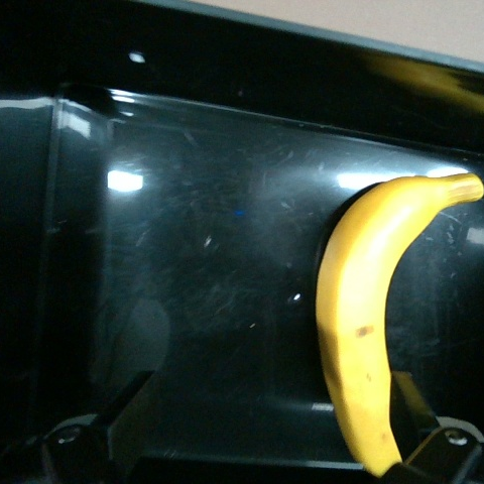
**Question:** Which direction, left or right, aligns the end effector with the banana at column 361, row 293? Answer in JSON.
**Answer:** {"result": "right"}

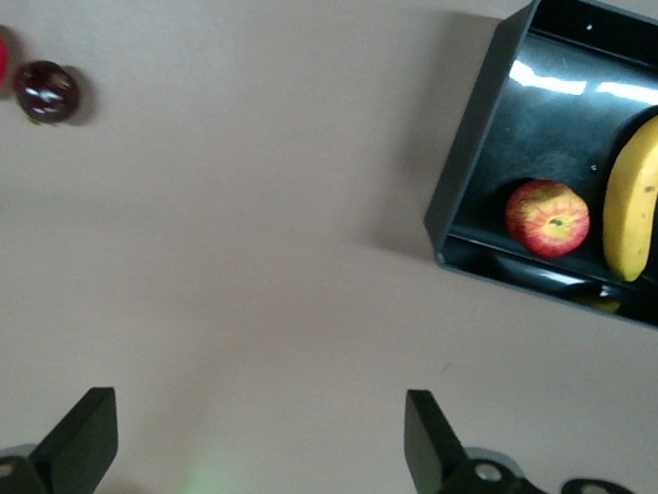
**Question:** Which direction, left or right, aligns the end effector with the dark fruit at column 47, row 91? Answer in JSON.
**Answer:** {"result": "left"}

